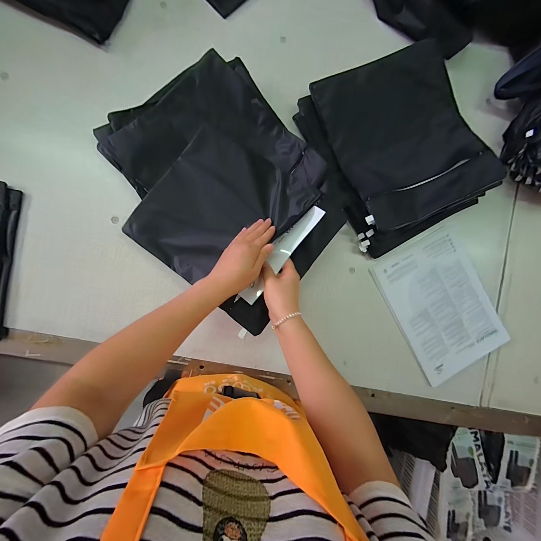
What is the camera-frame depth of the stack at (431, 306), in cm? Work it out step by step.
Opposite edges: (405, 245), (469, 366)
Real span across the line of sight ≈ 29.8 cm
Span in the image = √((469 - 405)² + (366 - 245)²) = 137 px
Focal length ≈ 240 px
Depth = focal length × real span / span in the image = 240 × 29.8 / 137 = 52.2 cm
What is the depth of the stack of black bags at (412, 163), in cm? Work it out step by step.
Opposite edges: (353, 68), (439, 223)
Real span across the line of sight ≈ 36.1 cm
Span in the image = √((439 - 353)² + (223 - 68)²) = 177 px
Depth = focal length × real span / span in the image = 240 × 36.1 / 177 = 48.9 cm
